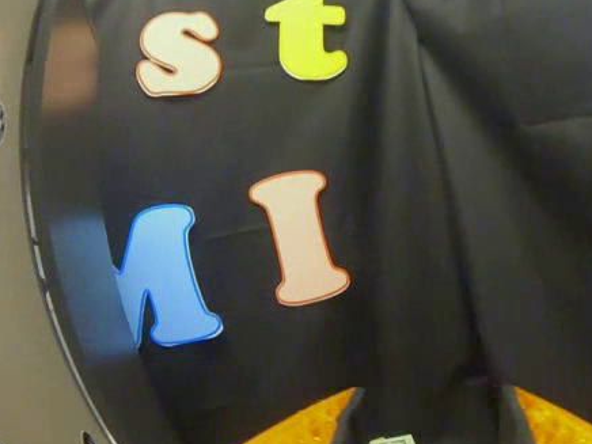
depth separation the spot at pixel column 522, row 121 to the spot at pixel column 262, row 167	20.8 centimeters
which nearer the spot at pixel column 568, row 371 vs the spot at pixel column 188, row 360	The spot at pixel column 568, row 371
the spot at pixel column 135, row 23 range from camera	85.1 centimeters
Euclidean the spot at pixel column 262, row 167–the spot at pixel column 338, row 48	40.3 centimeters
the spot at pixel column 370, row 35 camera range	102.5 centimeters
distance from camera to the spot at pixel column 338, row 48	101.5 centimeters
